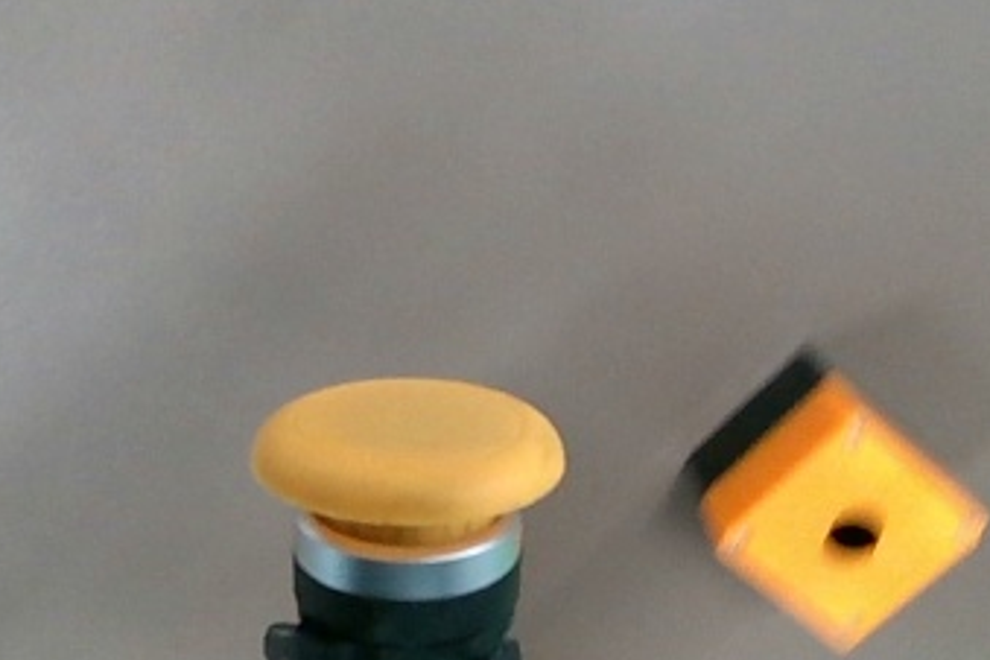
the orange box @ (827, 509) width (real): 3.9 in
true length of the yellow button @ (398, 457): 1.5 in
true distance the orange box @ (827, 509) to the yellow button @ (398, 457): 12.9 in
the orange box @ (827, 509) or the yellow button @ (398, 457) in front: the yellow button
